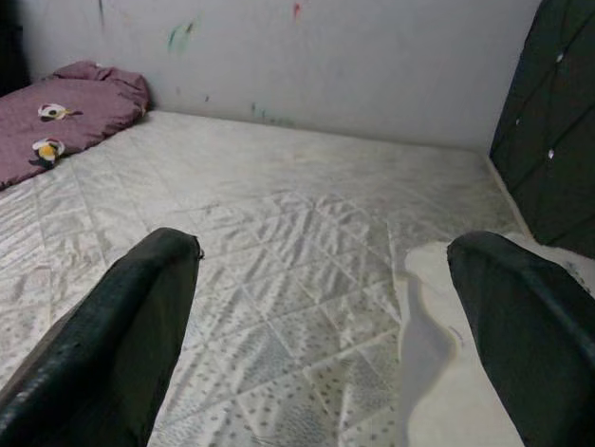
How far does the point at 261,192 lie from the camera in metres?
0.984

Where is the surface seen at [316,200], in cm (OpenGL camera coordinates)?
(4.6, 5.6, -95.9)

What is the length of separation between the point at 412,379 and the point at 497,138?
1010 millimetres

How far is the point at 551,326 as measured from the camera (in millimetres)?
66

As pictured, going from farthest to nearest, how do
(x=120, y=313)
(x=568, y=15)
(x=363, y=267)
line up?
(x=568, y=15)
(x=363, y=267)
(x=120, y=313)

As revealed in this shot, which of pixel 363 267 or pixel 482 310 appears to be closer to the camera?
pixel 482 310

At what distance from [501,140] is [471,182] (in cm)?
20.1

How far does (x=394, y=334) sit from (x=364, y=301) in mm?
79

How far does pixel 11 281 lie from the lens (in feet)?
2.184

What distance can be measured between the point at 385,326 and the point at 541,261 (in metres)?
0.578

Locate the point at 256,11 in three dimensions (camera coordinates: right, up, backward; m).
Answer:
(-0.135, 0.699, -1.272)

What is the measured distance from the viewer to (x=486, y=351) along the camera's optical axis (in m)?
0.088

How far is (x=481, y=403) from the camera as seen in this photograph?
1.181 ft

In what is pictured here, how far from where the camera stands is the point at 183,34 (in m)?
1.371

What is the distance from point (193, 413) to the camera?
483 millimetres

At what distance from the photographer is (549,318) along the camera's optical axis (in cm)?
6.7

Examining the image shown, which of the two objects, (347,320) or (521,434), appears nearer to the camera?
(521,434)

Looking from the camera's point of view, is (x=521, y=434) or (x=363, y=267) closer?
(x=521, y=434)

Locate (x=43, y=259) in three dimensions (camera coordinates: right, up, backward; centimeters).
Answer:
(-47.3, -6.7, -71.9)

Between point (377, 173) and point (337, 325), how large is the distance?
602mm

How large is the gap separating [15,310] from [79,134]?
29.18 inches

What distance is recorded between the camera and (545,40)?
3.182ft

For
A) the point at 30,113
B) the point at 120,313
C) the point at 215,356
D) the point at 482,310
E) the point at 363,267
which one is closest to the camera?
the point at 120,313
